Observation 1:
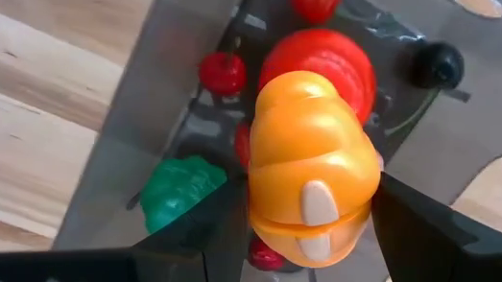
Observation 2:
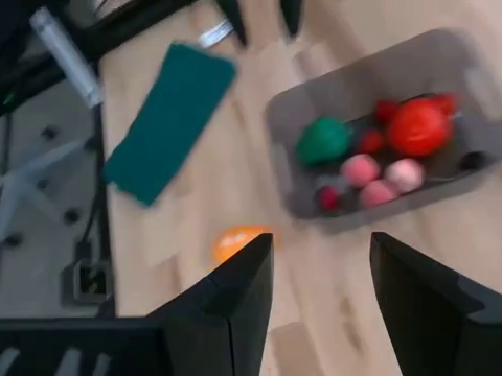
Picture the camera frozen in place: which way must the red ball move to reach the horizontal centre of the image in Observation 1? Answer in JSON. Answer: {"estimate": "left"}
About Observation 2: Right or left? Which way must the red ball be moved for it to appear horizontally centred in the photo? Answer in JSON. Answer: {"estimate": "left"}
